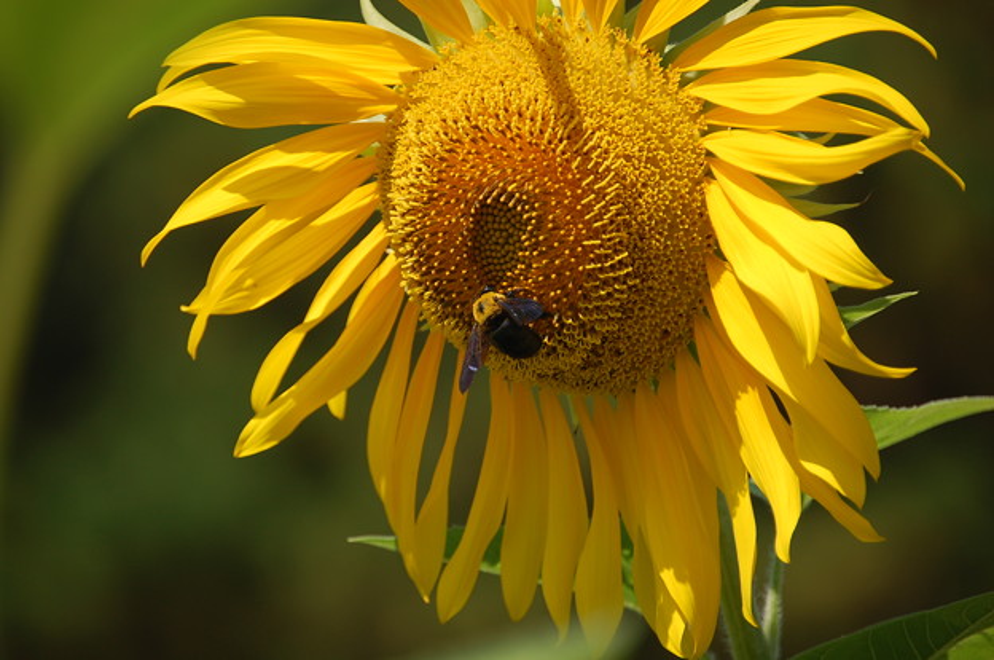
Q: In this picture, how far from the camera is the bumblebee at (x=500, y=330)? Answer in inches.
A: I'd estimate 19.5 in.
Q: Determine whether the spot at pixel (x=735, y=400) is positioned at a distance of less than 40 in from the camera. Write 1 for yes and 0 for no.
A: 1
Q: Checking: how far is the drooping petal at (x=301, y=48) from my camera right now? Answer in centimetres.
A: Looks like 51.6 cm.
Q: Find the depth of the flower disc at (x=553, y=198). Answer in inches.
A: Its depth is about 20.0 in.
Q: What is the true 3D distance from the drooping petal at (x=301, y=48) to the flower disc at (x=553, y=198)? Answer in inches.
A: Somewhere around 2.9 in.
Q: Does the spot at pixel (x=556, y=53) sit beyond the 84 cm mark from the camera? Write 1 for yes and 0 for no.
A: 0
